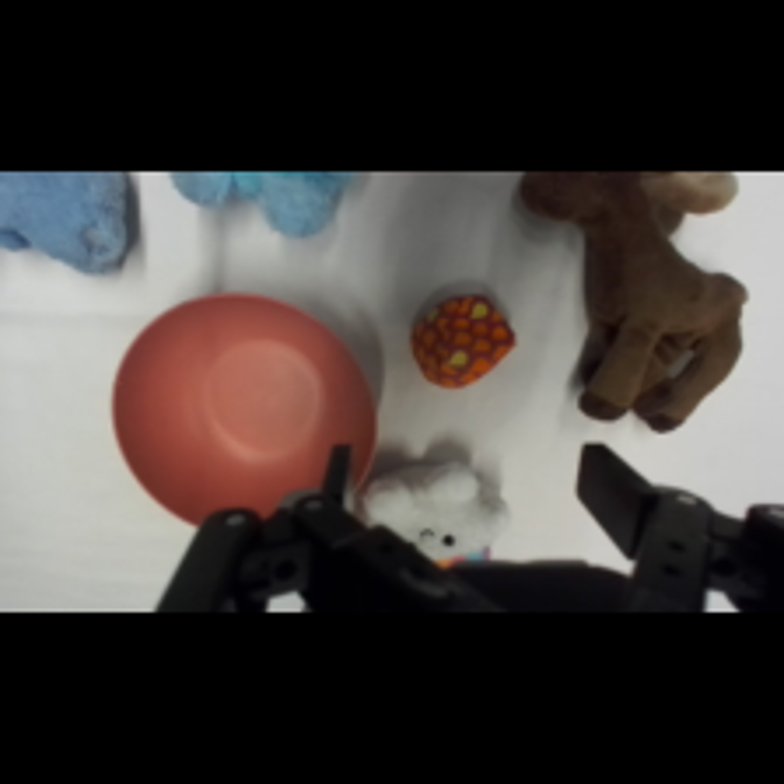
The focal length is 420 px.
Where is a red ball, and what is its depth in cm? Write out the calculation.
Position in the image: (463, 337)
Edges: (422, 373), (494, 301)
Apparent span = sqrt((494 - 422)^2 + (373 - 301)^2) = 102 px
Real span: about 7.2 cm
Distance = focal length * real span / apparent span = 420 * 7.2 / 102 = 29.6 cm
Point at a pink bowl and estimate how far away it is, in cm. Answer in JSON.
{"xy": [243, 407], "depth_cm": 34.2}
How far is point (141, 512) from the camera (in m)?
0.37
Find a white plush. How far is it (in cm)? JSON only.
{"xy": [428, 498], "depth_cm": 31.6}
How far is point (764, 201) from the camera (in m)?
0.31
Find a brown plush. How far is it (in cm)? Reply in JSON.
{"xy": [649, 299], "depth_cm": 27.2}
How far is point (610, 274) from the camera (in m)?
0.28
